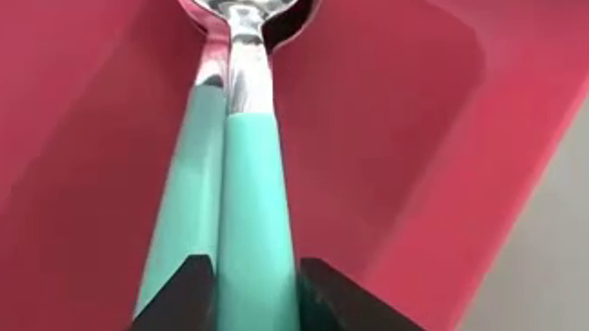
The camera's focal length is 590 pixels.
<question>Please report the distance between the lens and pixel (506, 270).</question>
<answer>0.194 m</answer>
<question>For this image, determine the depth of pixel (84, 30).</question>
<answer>0.170 m</answer>
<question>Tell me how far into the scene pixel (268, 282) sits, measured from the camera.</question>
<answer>0.099 m</answer>
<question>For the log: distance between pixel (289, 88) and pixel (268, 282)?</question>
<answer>0.111 m</answer>
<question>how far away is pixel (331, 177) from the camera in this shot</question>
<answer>0.194 m</answer>
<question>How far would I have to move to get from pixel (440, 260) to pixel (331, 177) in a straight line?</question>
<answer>0.058 m</answer>
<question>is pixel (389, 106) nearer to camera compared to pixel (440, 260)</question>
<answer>no</answer>
